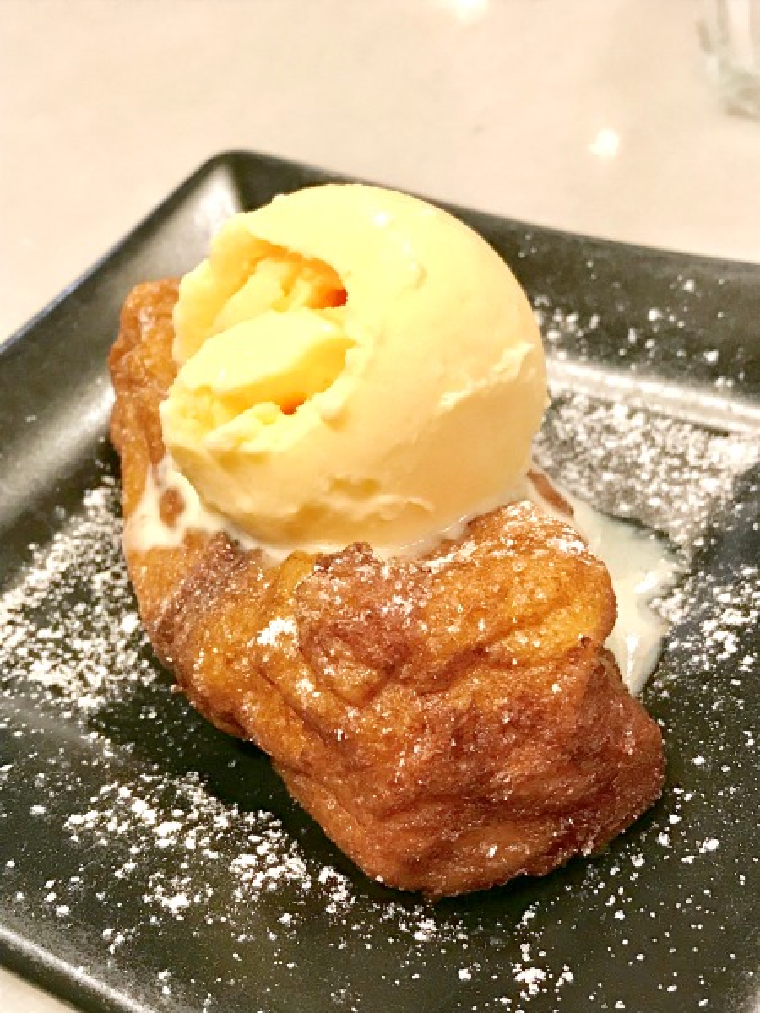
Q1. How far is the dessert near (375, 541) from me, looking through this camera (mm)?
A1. 275 mm

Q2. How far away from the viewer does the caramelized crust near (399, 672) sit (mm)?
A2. 249 mm

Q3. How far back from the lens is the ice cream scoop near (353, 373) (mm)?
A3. 263 mm

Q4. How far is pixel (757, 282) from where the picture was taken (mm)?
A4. 319 mm

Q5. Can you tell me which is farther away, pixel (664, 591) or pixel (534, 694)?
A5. pixel (664, 591)

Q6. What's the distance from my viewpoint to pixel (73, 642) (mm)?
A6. 298 mm

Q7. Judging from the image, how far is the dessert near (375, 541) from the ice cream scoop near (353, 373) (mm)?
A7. 29 mm

